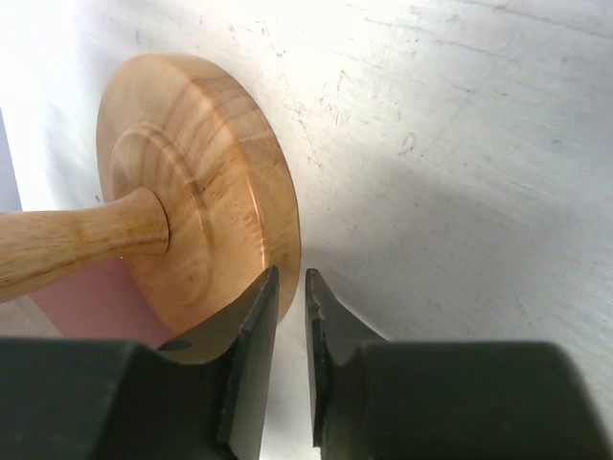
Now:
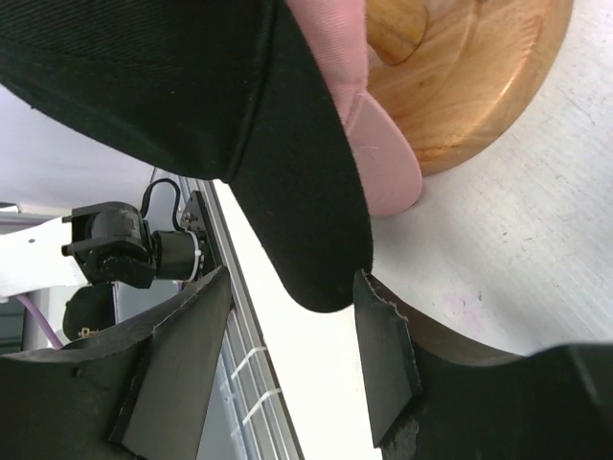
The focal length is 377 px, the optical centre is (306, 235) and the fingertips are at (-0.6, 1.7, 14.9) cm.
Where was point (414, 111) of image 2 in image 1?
[200, 302]
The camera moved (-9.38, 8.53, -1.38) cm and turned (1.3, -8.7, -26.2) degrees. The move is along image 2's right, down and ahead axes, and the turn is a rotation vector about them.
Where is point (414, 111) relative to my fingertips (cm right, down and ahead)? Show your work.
Same point in image 1: (200, 302)
Lens distortion: small
With the camera's turn undone = (200, 302) rotated by (-1.3, 8.7, 26.2) degrees = (238, 269)
Parallax in x = 238 - 414 = -176 px
Pixels from centre = 238 - 306 = -68 px
Depth = (focal length * move right - pixels from centre * move ahead) / parallax = (377 * (-9.38) - (-68) * (-1.38)) / (-176) = (-3536.26 - 93.84) / (-176) = -3630.1 / (-176) = 20.6 cm
Right of the camera = (x - centre x) * depth / focal length = (414 - 306) * 20.6 / 377 = 5.9 cm
Down from the camera = (y - centre y) * depth / focal length = (111 - 235) * 20.6 / 377 = -6.8 cm
From the fingertips = (right, down, depth) - fingertips = (5.9, -6.8, 20.6) - (-0.6, 1.7, 14.9) = (6.5, -8.5, 5.7) cm
If I closed now, would that point be between the fingertips? no
